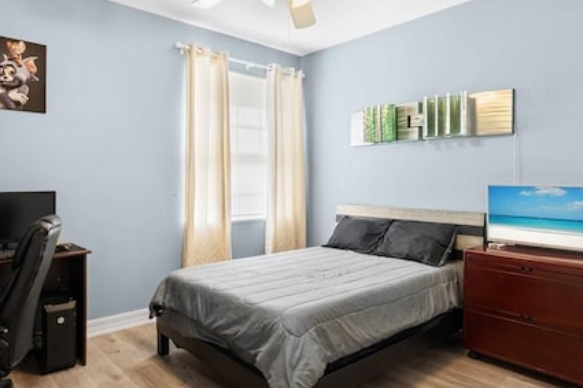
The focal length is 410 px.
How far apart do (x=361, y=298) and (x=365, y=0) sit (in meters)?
2.46

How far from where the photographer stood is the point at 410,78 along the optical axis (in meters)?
3.94

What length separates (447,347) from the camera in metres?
3.29

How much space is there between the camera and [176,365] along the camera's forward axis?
288cm

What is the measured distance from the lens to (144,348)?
313cm

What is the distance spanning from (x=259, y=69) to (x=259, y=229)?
178 centimetres

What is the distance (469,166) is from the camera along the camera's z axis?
3.55 metres

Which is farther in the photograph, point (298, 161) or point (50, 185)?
point (298, 161)

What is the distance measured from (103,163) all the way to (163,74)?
39.1 inches

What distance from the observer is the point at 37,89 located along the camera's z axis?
3.04 meters

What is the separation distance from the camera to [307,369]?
1989mm

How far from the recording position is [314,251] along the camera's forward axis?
12.4ft

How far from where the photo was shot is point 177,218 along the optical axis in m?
3.88

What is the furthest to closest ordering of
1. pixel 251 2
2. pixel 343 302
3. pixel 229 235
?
1. pixel 229 235
2. pixel 251 2
3. pixel 343 302

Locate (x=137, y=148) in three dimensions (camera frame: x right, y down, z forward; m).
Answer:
(-1.36, -0.40, 3.60)

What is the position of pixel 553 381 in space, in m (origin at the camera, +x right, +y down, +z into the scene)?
(1.68, 1.20, 2.74)

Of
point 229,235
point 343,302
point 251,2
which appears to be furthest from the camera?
point 229,235

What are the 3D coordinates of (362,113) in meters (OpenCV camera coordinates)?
(0.74, -0.85, 4.32)

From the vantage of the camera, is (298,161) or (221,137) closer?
(221,137)

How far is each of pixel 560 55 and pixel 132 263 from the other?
3.76 meters

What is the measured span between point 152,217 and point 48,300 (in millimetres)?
1115

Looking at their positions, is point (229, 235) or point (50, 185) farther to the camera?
point (229, 235)

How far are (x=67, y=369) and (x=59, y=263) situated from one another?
0.78 meters
